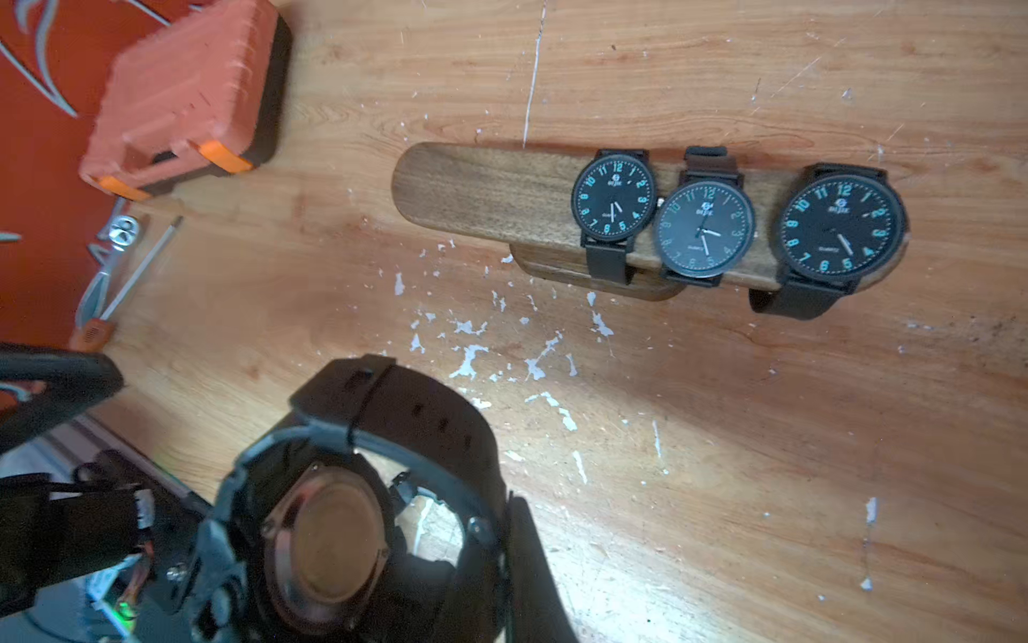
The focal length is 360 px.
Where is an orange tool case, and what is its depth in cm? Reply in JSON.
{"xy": [182, 95], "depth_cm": 40.4}
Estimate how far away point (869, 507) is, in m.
0.187
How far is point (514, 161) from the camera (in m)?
0.204
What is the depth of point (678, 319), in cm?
23.8
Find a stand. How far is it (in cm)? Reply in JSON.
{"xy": [500, 195], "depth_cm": 20.6}
